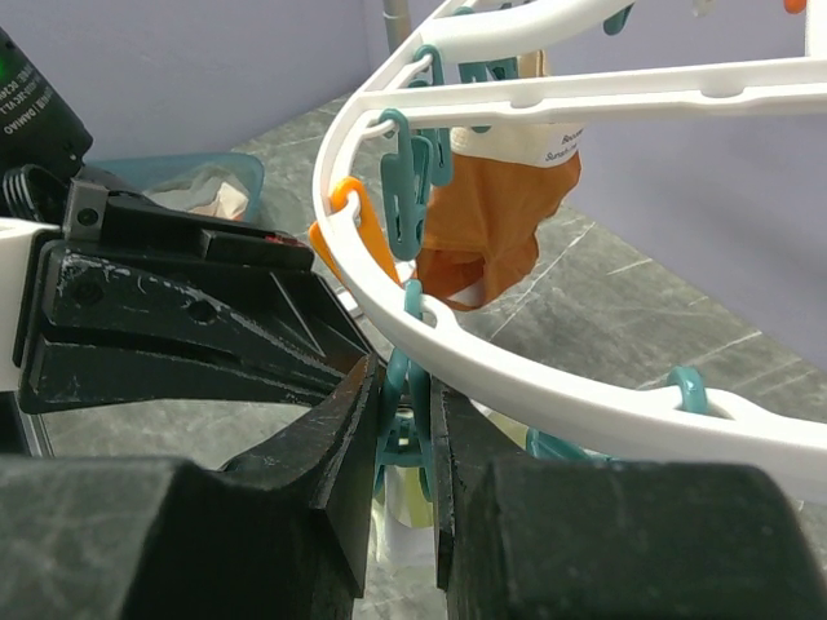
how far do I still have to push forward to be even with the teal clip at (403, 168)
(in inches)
approx. 3.7 inches
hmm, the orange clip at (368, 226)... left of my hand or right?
left
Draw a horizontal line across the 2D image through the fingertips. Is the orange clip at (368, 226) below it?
no
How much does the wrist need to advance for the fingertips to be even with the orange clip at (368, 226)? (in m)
approx. 0.046 metres
